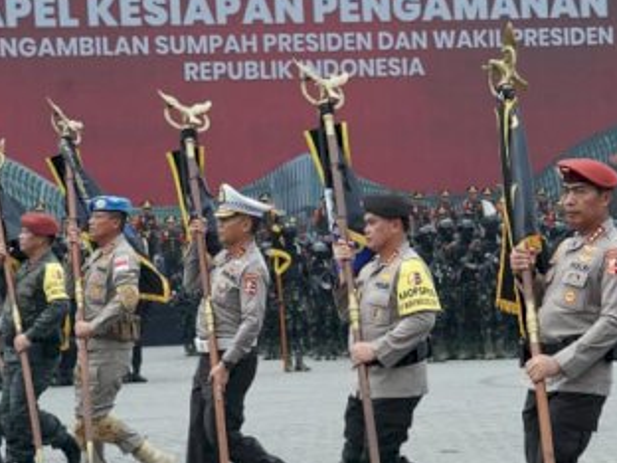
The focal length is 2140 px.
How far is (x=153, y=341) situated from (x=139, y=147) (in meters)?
4.10

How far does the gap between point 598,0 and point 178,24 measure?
8.27 meters

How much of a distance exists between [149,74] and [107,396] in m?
27.7

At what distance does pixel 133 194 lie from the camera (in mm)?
38890

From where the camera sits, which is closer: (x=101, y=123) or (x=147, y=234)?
(x=147, y=234)

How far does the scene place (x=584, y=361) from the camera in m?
8.09

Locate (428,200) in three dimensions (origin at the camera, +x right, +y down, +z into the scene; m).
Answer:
(2.21, -0.57, 39.54)

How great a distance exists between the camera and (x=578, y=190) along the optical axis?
8328mm

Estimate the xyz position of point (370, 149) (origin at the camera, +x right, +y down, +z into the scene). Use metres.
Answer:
(1.18, -1.55, 40.45)

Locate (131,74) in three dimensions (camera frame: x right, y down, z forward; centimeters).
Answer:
(-325, -289, 3955)

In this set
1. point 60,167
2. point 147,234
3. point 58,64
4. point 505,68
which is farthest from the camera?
point 58,64

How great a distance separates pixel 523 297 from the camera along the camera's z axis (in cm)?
851

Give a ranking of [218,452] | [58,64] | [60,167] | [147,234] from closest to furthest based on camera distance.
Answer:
1. [218,452]
2. [60,167]
3. [147,234]
4. [58,64]

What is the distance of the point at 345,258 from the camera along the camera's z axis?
32.8 ft

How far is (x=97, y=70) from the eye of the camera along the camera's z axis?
3939 cm

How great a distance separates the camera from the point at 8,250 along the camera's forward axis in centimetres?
1417

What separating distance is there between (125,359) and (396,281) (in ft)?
10.6

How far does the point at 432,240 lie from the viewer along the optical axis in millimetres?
27688

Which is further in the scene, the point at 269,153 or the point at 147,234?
the point at 269,153

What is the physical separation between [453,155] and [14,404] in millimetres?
27638

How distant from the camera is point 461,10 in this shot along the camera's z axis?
41.3 meters

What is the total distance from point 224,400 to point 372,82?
29.8 m

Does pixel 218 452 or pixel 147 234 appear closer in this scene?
pixel 218 452
